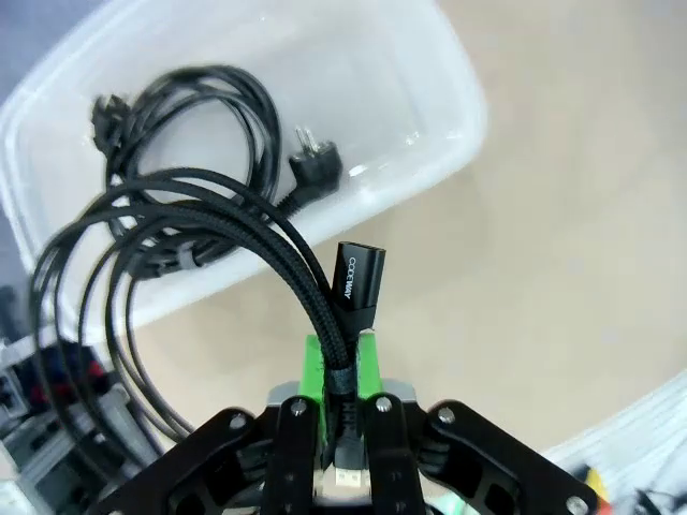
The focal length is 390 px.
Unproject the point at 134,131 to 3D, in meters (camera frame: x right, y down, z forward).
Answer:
(-0.176, -0.113, 0.284)

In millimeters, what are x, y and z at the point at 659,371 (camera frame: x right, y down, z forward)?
(379, 128, 341)

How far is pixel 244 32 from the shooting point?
28.8 cm

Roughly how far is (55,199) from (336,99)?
25.9cm

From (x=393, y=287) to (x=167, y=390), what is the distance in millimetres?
260

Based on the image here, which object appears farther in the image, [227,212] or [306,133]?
[306,133]

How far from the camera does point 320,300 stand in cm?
13.8

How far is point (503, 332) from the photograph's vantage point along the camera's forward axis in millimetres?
340

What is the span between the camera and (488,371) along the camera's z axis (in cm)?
34.9

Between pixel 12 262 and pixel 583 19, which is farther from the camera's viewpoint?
pixel 12 262

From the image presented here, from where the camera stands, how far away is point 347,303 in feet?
0.471

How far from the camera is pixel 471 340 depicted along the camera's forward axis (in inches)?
13.51

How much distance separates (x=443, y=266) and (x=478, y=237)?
40mm

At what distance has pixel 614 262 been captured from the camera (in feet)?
1.049

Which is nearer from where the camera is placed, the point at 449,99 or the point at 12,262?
the point at 449,99

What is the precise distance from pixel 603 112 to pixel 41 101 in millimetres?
497

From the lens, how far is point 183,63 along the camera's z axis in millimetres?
290

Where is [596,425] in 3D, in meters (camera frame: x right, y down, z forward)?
(0.296, 0.188, 0.359)

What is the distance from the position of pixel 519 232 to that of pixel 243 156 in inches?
9.78

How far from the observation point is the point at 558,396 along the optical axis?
1.154 feet

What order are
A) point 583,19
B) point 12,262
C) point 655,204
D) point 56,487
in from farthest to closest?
point 56,487 > point 12,262 > point 655,204 > point 583,19

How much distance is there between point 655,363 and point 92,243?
0.636 m

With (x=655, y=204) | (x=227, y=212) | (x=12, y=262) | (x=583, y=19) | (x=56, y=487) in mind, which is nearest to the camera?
(x=227, y=212)
